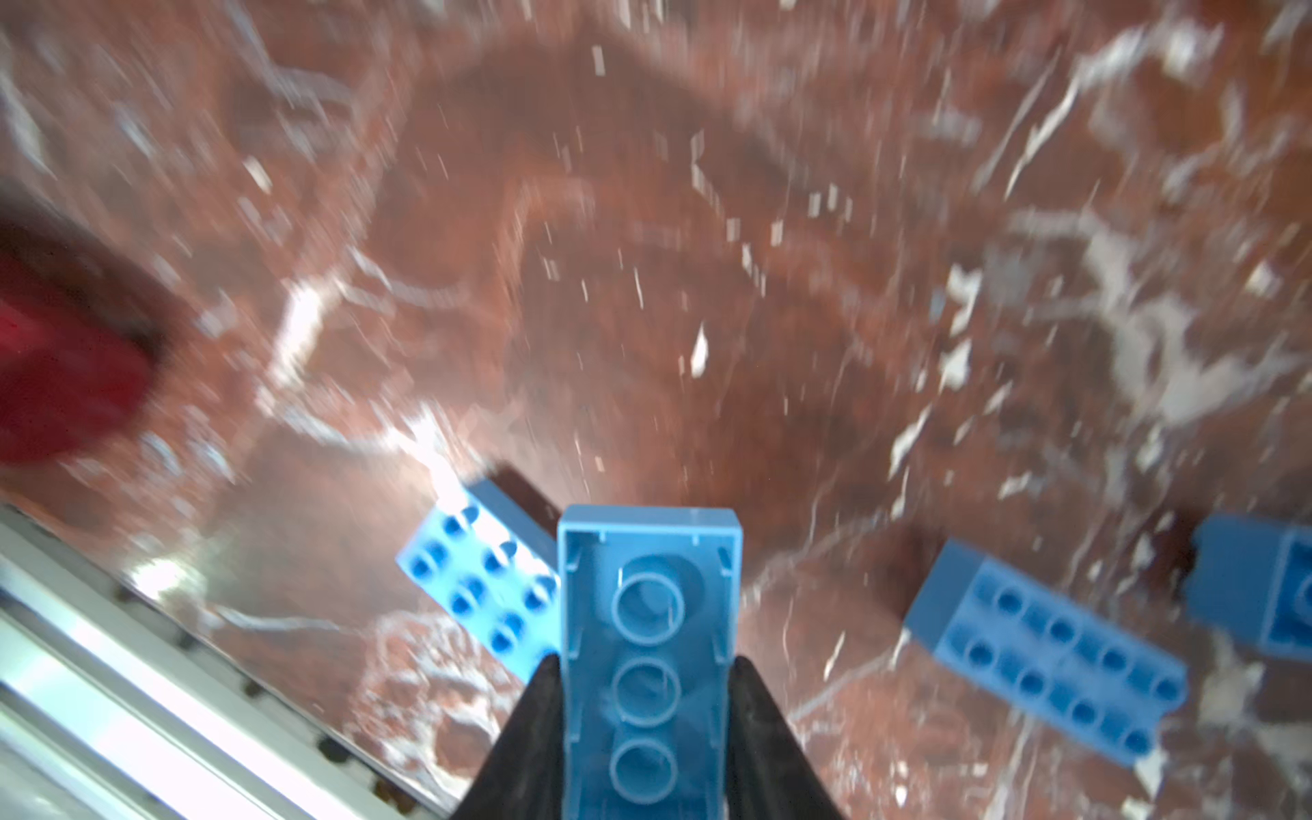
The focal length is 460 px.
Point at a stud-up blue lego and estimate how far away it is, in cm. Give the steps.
Location: (1000, 630)
Endpoints: (1017, 707), (1075, 604)
Apparent span = √((1075 - 1017)² + (707 - 604)²) = 118 px
True span ≈ 3.2 cm
Depth = focal length × true span / apparent span = 460 × 3.2 / 118 = 12.5 cm
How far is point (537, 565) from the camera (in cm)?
14.3
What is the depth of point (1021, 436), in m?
0.151
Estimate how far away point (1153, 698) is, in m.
0.128
